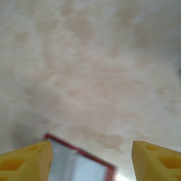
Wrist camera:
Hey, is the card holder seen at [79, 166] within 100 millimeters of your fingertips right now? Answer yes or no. No.
